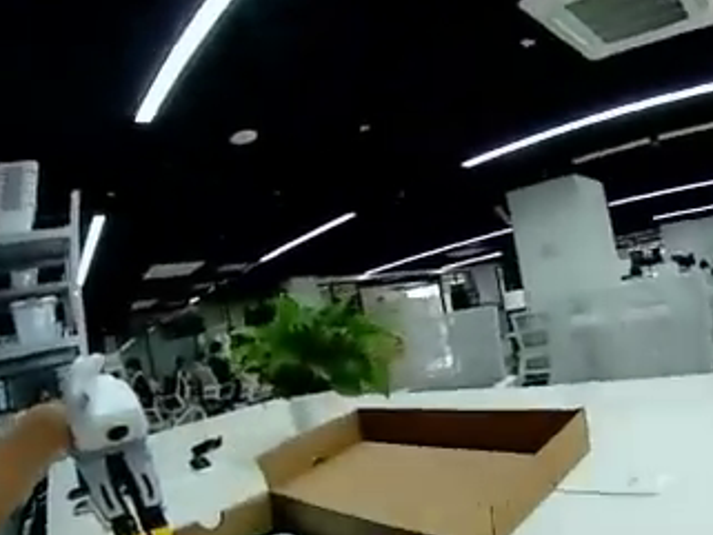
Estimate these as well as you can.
Q: Camera distance of point column 707, row 287, in feet?
A: 2.9 feet
Q: Which object lies further away from the lens, point column 443, row 329 or point column 638, row 194?
A: point column 638, row 194
Q: Out of point column 156, row 105 and point column 596, row 416, which is closer in?
A: point column 596, row 416
Q: How big is the depth gap between point column 129, row 114 and point column 694, row 411, in feet?
A: 7.6 feet
Q: Any idea how far point column 596, row 416 is from point column 638, row 194, in feet?
A: 15.1 feet
